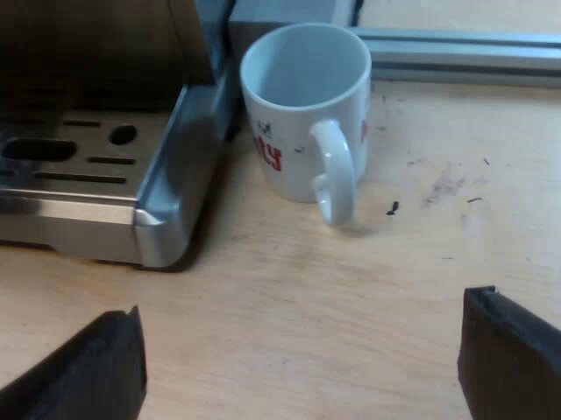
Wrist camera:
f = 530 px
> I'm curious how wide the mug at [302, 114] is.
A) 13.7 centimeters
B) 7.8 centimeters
B
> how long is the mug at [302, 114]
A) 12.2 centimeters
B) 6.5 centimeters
A
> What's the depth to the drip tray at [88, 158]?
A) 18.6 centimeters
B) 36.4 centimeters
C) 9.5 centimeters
B
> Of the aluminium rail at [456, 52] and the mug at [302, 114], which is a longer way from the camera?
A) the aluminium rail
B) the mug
A
